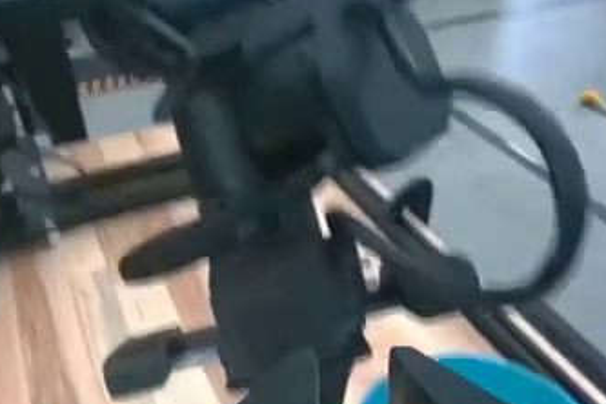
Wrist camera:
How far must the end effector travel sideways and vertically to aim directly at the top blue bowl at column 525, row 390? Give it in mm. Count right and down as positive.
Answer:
(148, 168)
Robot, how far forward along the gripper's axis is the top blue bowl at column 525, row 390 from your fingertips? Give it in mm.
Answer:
256
